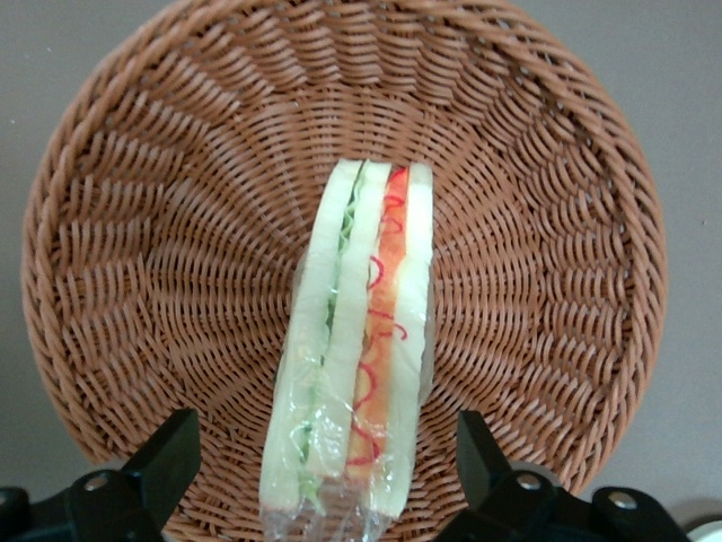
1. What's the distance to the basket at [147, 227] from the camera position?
I'd estimate 23.4 cm.
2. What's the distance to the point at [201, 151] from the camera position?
I'd estimate 22.9 cm.
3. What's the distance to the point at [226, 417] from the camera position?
I'd estimate 25.4 cm.
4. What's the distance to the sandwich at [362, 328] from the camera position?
I'd estimate 16.1 cm.
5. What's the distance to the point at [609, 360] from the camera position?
I'd estimate 20.5 cm.
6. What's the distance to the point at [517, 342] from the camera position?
I'd estimate 24.3 cm.
